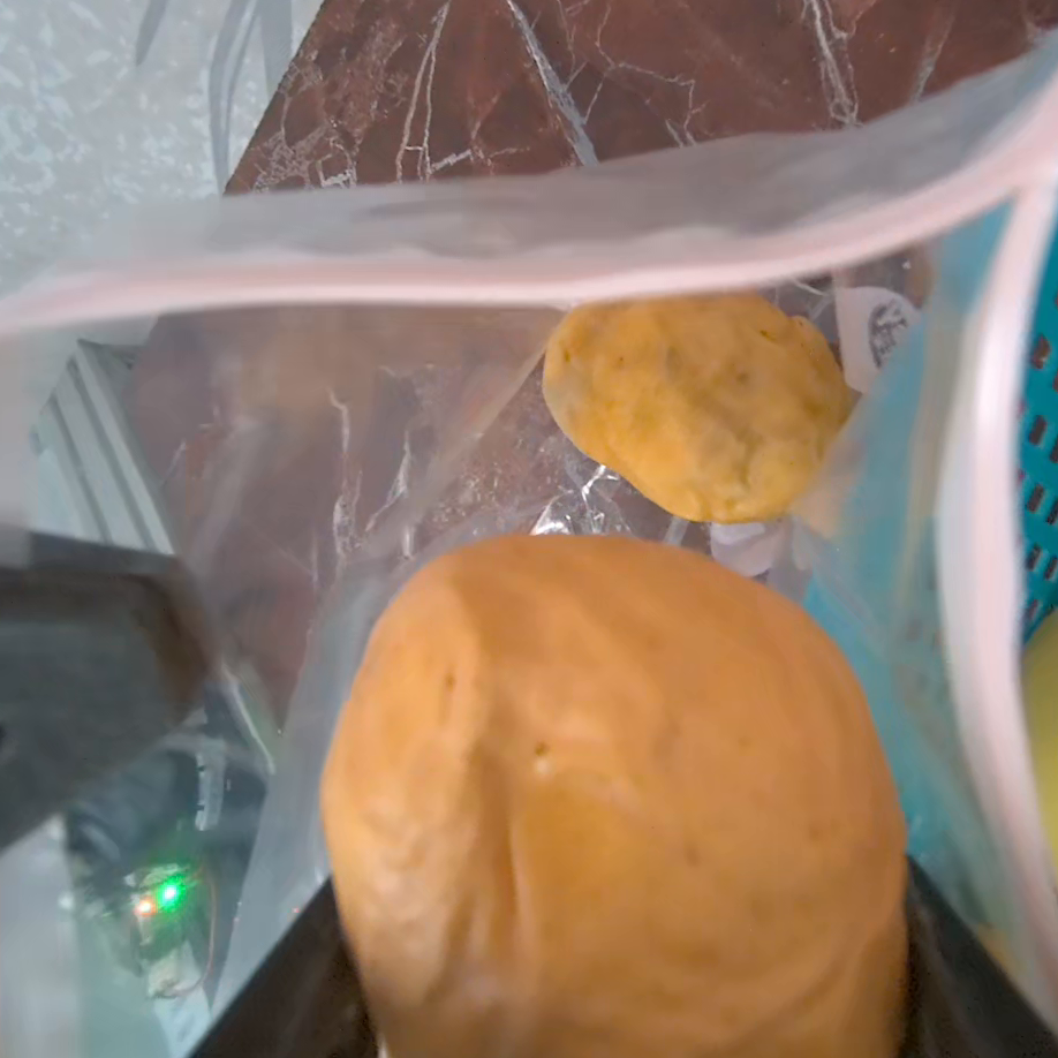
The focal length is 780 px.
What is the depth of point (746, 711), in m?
0.073
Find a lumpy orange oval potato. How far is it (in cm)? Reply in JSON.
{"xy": [612, 805], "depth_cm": 6.7}
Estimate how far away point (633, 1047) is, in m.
0.063
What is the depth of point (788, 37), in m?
0.282
